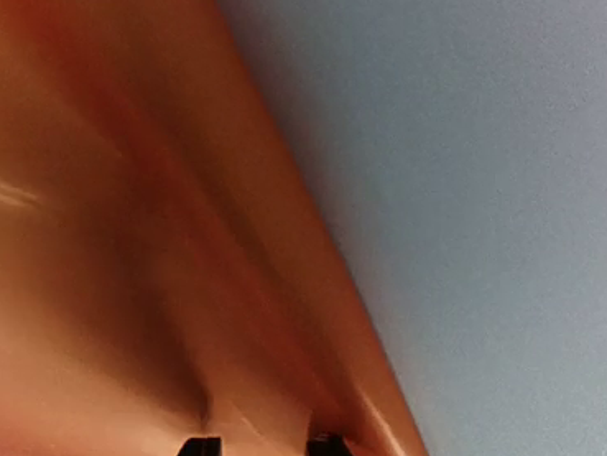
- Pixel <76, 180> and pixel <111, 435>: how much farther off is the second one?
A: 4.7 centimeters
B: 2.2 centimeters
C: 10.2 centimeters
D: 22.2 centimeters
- B
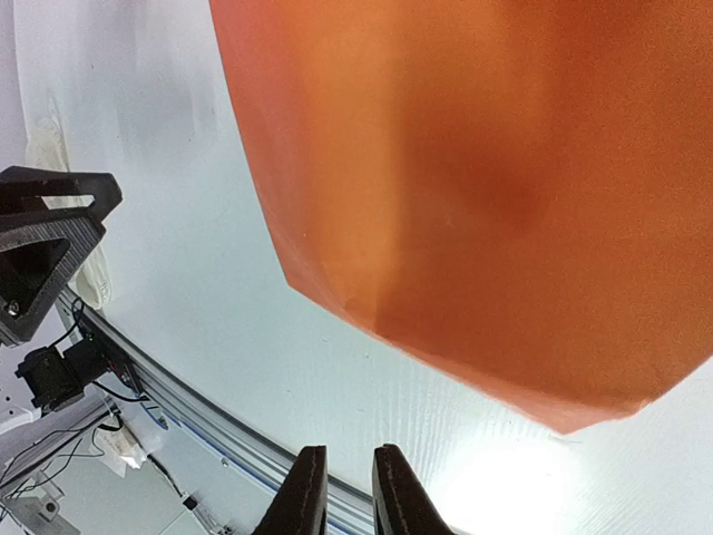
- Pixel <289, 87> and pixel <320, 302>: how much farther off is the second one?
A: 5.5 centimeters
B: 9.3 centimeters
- A
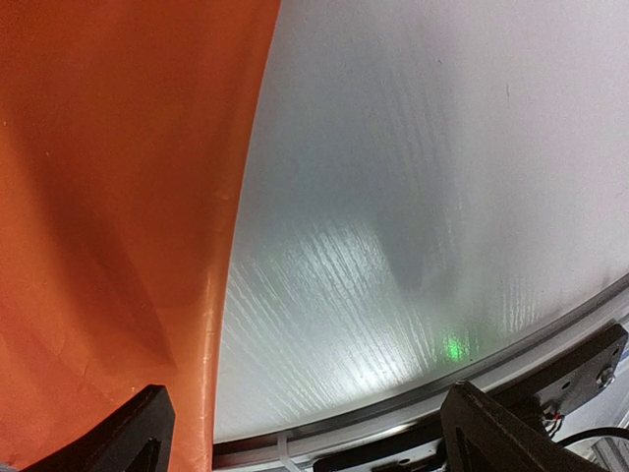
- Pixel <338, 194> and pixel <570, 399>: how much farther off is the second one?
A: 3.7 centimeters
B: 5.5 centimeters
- B
